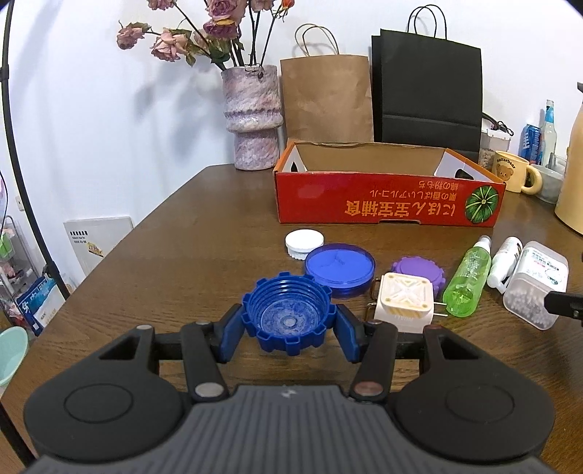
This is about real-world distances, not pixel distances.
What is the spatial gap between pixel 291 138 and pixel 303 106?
0.084m

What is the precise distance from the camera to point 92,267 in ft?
3.177

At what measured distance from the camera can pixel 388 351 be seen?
0.261 feet

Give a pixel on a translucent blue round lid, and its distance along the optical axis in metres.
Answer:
(340, 267), 0.246 metres

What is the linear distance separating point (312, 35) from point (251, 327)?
2.210 ft

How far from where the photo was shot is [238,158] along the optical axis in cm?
60.1

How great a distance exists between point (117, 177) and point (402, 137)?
850mm

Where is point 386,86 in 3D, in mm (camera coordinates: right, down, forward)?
(201, -328, 477)

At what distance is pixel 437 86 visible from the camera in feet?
1.495

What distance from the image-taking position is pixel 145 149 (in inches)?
27.74

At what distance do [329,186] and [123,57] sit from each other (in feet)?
2.502

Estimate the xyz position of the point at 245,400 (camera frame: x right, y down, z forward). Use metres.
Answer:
(-0.010, 0.036, 0.055)

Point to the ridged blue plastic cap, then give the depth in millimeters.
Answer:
(288, 320), 149 millimeters

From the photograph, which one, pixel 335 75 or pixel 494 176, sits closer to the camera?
pixel 494 176

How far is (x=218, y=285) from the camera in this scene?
25.7 cm

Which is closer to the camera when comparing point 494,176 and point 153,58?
point 494,176

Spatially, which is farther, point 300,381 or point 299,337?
point 300,381

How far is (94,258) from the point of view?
938mm

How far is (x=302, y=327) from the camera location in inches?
5.67
